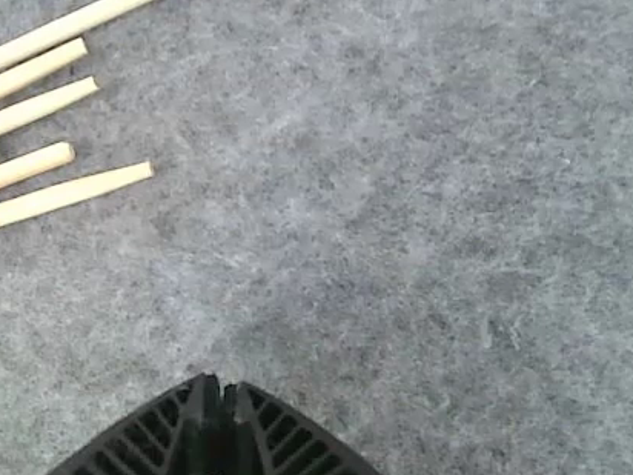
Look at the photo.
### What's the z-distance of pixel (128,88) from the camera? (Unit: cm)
around 19cm

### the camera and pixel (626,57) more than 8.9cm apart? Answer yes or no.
yes

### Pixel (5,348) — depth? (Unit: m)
around 0.17m

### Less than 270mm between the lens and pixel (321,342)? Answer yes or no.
yes

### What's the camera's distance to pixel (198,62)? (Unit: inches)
around 8in

